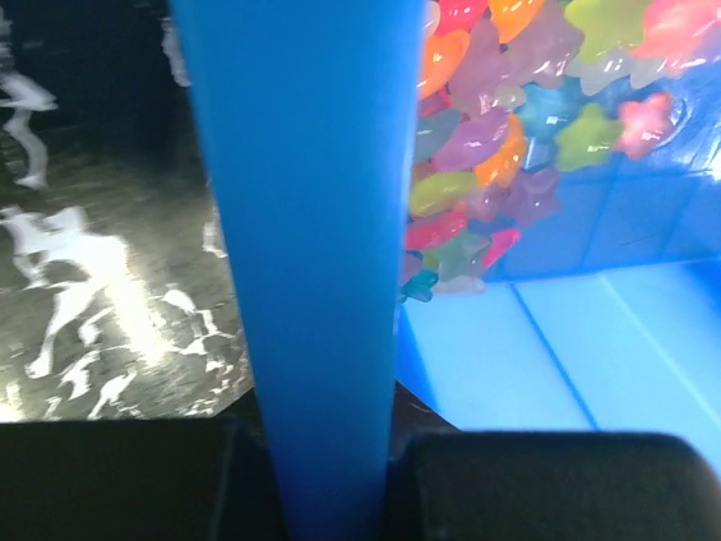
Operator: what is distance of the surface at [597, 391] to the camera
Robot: That's 158 mm.
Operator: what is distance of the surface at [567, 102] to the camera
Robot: That's 149 mm.
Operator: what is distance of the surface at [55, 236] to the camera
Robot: That's 123 mm.
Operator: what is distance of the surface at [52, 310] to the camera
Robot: That's 135 mm.
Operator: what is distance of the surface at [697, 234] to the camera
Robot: That's 190 mm.
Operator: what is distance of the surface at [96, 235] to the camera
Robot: That's 133 mm.
